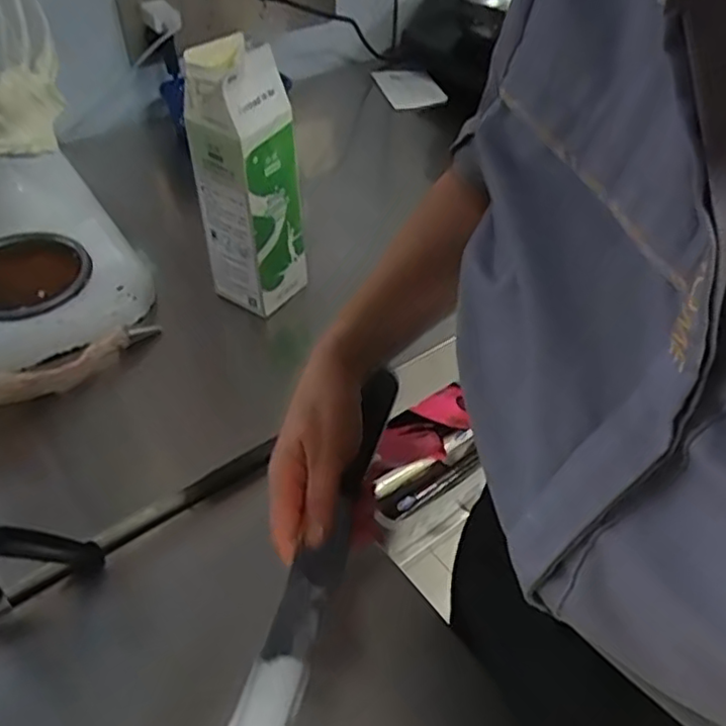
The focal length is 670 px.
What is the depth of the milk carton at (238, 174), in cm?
63.0
